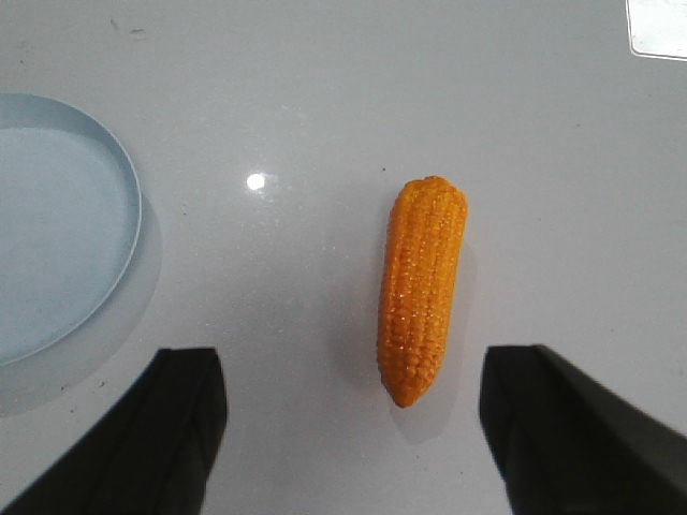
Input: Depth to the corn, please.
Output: 29.3cm
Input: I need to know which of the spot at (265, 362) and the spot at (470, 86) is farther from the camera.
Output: the spot at (470, 86)
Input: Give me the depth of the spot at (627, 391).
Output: 30.7cm
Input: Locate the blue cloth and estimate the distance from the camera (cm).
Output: blue cloth not found
